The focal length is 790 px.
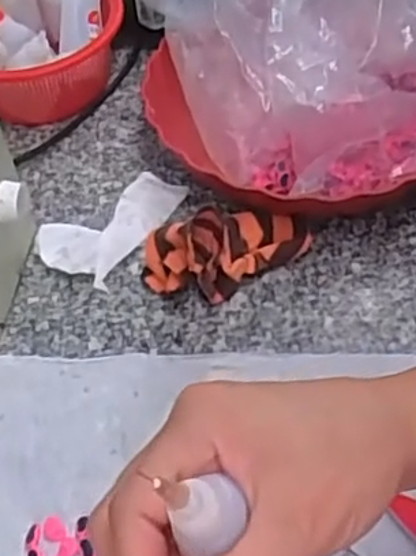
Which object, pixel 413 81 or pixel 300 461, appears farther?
pixel 413 81

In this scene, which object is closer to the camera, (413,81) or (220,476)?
(220,476)

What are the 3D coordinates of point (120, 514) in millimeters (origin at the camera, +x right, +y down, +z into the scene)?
(-27, 74, 262)

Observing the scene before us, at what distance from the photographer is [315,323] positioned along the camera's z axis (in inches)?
19.83

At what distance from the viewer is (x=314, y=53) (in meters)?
0.505

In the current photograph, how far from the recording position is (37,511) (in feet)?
1.452

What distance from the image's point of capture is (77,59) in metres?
0.587

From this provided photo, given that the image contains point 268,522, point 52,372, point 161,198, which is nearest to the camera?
point 268,522

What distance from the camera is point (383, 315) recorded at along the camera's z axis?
50.2cm

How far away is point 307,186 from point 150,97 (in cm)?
14.5

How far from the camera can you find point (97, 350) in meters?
0.506

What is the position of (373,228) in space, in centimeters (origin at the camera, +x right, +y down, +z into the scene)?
(11.4, -3.5, 54.7)

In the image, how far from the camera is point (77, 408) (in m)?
0.480

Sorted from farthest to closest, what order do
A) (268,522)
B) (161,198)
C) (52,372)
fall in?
1. (161,198)
2. (52,372)
3. (268,522)

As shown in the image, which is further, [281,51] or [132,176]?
[132,176]

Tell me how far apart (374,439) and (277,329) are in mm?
233

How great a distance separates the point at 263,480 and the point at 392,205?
0.336 metres

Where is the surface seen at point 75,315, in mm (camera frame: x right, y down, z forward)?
(-86, 23, 522)

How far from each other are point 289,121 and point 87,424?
0.239 meters

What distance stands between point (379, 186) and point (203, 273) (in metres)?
0.135

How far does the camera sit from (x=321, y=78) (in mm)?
505

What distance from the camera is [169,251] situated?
50.8 centimetres
